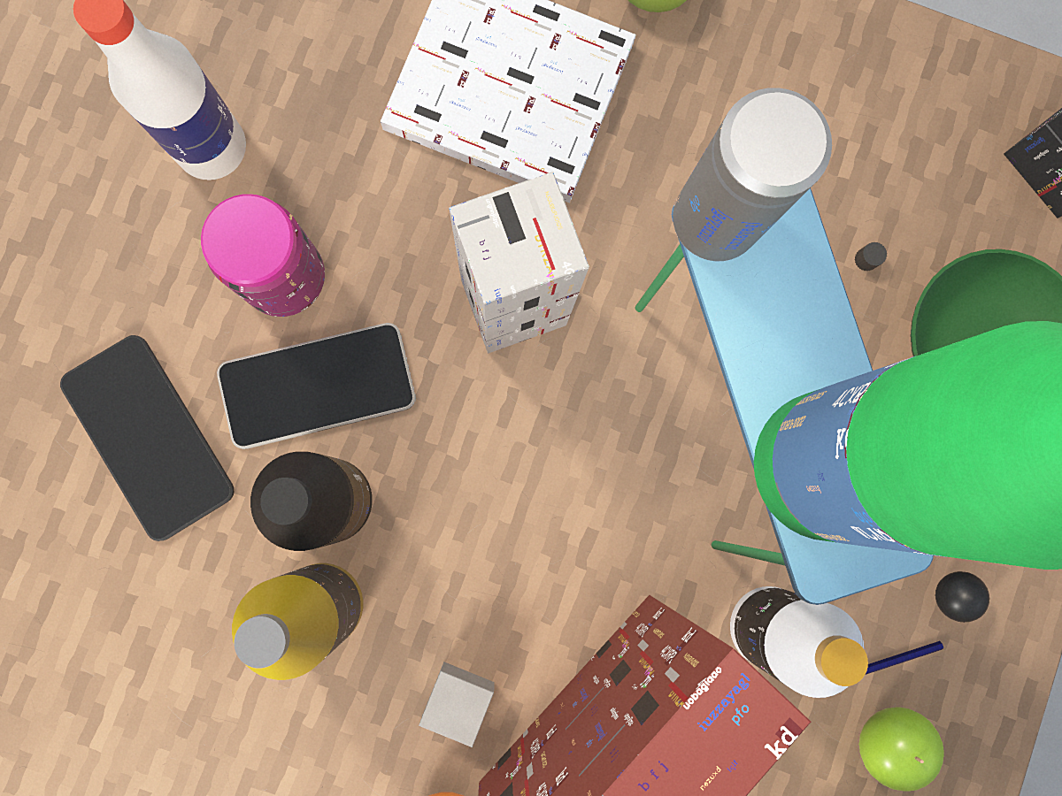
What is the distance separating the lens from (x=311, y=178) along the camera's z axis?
2.707ft

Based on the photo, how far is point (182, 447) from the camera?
2.595 feet

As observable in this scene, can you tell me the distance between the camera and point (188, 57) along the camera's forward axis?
26.96 inches

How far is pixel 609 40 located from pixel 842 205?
24.0 centimetres

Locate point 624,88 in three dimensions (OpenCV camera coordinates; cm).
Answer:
(7.9, -26.4, 84.2)

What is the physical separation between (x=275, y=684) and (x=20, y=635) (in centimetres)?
20.4

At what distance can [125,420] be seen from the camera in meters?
0.792

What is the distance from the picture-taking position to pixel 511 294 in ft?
1.998

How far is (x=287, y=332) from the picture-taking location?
0.811 m

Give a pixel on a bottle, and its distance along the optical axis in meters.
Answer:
(165, 90), 0.670 meters

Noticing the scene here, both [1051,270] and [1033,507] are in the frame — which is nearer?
[1033,507]

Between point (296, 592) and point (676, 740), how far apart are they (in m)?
0.265

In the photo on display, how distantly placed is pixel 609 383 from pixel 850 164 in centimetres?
28.0

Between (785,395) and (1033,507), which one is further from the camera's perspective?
(785,395)

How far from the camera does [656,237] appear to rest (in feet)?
2.722

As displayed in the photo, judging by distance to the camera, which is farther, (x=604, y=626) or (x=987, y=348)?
(x=604, y=626)

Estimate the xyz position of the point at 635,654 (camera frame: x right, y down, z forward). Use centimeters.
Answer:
(7.2, 17.6, 67.9)

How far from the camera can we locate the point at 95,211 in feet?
2.677
